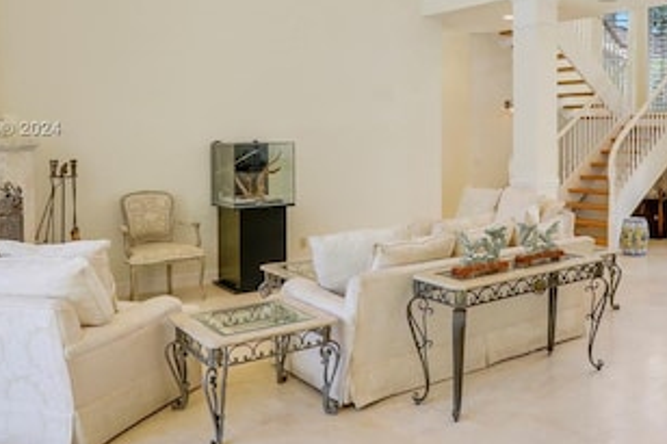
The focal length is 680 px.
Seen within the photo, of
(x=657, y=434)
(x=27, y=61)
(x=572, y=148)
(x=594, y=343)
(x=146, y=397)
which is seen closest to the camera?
(x=657, y=434)

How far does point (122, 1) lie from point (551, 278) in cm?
454

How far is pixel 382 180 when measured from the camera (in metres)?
8.15

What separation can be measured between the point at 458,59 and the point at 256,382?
663cm

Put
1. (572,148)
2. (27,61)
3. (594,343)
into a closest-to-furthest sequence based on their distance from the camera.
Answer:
(594,343), (27,61), (572,148)

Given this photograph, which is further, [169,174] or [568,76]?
[568,76]

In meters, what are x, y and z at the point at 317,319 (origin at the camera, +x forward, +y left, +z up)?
(3.96, 0.06, -0.52)

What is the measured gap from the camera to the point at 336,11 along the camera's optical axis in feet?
24.9

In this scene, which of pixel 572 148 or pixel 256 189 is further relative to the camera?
pixel 572 148

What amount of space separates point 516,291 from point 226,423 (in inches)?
69.5

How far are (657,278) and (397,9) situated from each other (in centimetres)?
428

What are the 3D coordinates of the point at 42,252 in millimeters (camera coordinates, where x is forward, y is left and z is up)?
(4298, 1572, -137)

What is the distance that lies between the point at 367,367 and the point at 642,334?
2.37 m

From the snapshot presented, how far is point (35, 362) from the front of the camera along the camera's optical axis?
3.69 m

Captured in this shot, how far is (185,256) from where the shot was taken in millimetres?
6348

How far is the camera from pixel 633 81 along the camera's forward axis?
10549 millimetres

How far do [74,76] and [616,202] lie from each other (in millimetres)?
6225

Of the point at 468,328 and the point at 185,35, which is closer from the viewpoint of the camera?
the point at 468,328

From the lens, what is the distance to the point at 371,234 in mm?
4409

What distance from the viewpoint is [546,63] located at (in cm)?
695

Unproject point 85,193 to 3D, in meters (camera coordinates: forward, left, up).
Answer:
(6.48, 2.07, 0.28)

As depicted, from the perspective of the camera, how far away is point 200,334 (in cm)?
382

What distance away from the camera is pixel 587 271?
4.38 meters
